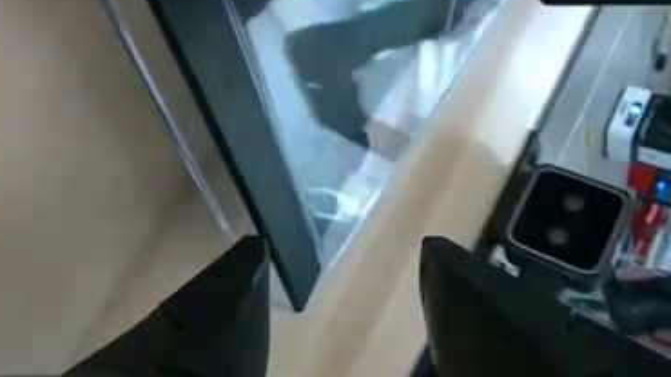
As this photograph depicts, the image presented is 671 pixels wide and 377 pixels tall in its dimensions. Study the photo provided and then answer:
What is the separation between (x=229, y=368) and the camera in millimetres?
68

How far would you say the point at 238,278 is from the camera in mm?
85

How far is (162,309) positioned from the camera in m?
0.074

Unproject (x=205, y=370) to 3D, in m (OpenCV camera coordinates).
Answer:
(-0.013, 0.019, 0.060)

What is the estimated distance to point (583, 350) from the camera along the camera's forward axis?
6.7 centimetres

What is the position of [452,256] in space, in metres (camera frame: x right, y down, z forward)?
(0.019, 0.011, 0.098)

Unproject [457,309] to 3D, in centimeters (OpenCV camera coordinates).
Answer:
(1.8, 1.8, 9.0)

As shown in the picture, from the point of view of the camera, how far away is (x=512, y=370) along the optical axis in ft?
0.245

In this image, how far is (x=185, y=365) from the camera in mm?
61

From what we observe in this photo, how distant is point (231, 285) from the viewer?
0.082 meters

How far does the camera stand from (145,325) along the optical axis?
69 millimetres

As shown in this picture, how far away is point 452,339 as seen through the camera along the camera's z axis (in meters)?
0.092
